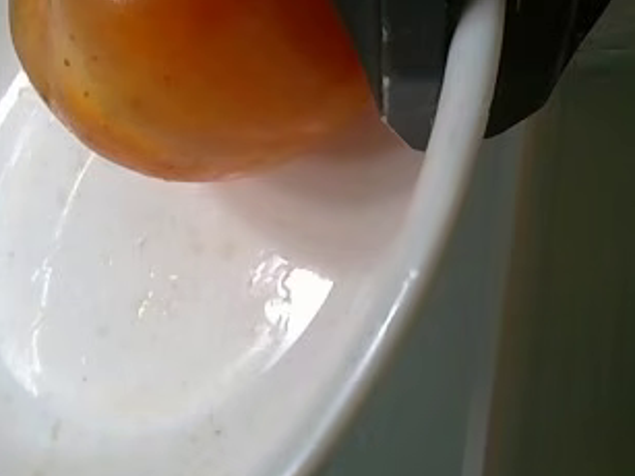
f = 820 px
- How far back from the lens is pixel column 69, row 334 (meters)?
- Roughly 0.161 meters from the viewpoint.
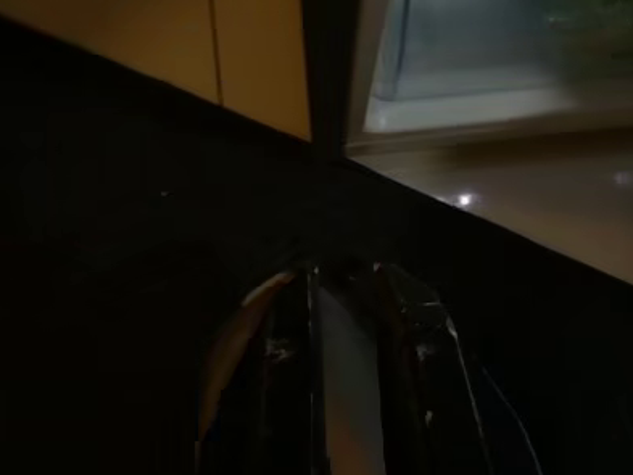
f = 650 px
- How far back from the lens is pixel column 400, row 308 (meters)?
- Roughly 0.086 meters from the viewpoint.
